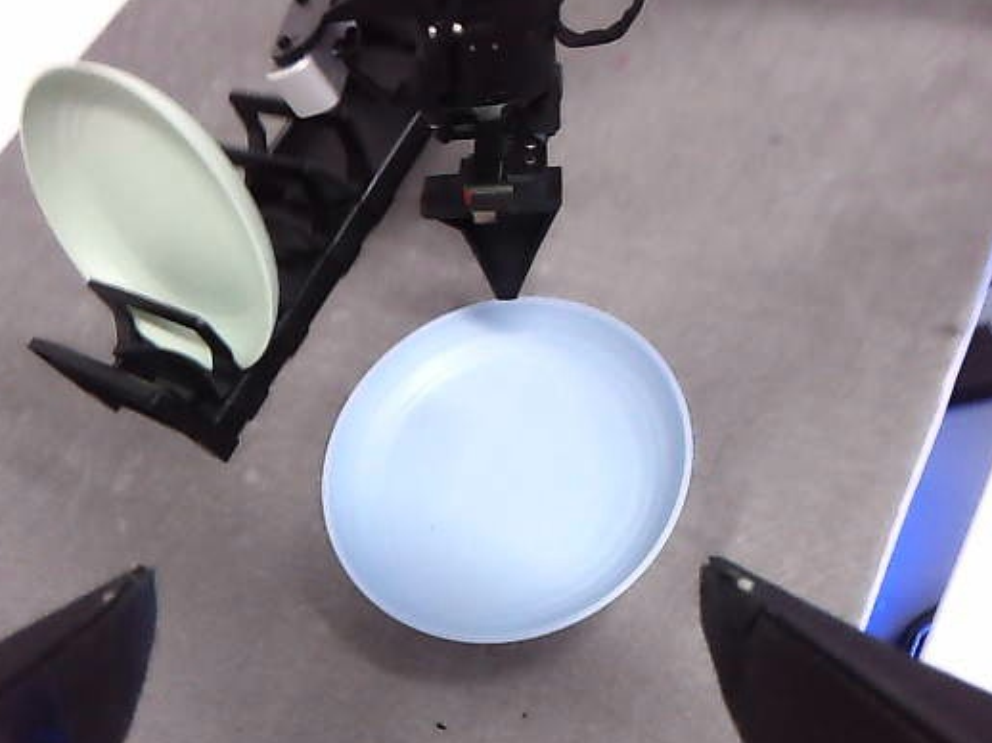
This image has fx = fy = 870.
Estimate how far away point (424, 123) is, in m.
0.61
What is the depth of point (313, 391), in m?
0.55
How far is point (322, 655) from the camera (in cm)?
46.4
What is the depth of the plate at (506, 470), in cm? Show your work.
Real size ≈ 19.8 cm
Edge pixels: (337, 555), (676, 385)
Size in pixels = √((676 - 337)² + (555 - 385)²) = 379 px
Depth = focal length × real size / size in pixels = 870 × 19.8 / 379 = 45.5 cm
